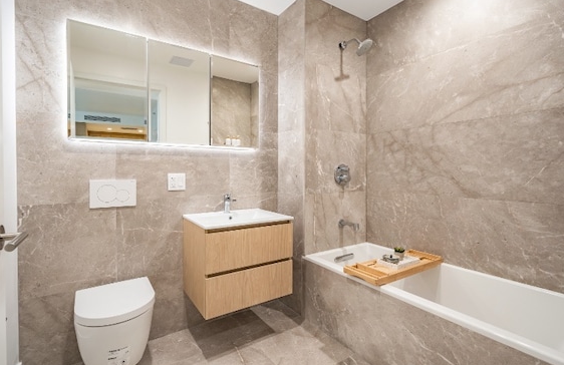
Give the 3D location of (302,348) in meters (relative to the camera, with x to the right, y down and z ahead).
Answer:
(0.13, 1.10, 1.76)

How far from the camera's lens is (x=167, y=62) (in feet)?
5.97

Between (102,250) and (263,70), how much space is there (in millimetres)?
1834

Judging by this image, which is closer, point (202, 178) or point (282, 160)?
point (202, 178)

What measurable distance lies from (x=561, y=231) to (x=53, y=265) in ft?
9.33

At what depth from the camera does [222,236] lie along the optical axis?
5.20 feet

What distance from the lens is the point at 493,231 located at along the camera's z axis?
1.75 m

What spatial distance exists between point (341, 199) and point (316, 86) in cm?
97

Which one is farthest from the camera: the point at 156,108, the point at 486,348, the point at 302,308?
the point at 302,308

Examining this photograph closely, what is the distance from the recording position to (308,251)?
7.07 ft

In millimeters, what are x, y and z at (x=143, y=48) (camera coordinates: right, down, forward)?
(-936, -899, 1723)

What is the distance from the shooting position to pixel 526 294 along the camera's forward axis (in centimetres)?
160

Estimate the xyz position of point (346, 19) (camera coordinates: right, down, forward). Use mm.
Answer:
(560, -1431, 2350)

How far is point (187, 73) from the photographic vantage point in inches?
75.1

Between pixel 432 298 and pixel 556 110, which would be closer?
pixel 556 110

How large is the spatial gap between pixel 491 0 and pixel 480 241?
1.54 meters

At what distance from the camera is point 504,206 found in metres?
1.70

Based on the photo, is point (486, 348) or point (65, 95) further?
point (65, 95)

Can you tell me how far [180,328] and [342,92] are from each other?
7.52 ft

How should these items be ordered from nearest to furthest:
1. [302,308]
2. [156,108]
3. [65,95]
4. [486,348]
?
[486,348]
[65,95]
[156,108]
[302,308]

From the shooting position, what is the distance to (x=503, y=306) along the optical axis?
5.50 ft

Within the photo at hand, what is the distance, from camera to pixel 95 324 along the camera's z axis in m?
1.17

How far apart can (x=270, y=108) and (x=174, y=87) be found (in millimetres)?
826
